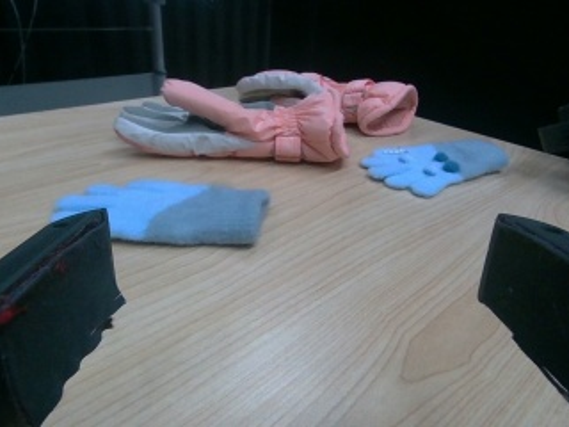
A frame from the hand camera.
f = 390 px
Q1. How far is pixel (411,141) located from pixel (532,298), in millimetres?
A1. 375 mm

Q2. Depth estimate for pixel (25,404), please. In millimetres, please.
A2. 59 mm

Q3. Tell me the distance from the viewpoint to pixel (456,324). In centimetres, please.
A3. 18.9 cm

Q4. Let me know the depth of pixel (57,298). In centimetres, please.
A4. 6.8 cm

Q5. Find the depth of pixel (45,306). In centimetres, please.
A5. 6.4 cm

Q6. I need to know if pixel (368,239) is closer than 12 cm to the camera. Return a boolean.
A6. False

